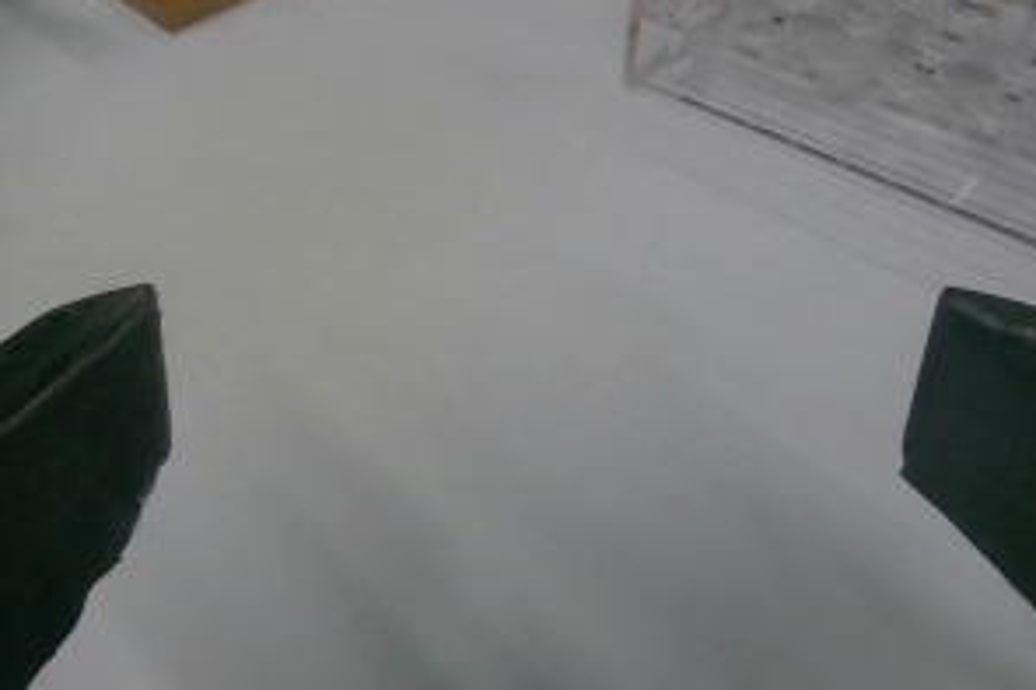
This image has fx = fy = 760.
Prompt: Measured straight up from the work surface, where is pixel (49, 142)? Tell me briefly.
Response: Its height is 0.0 cm.

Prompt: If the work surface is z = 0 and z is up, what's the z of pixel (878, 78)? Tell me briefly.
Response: It's 2.4 cm up.

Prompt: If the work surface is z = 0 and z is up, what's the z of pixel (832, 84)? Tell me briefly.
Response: It's 1.7 cm up.

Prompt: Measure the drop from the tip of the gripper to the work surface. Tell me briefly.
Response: The drop is 7.6 cm.

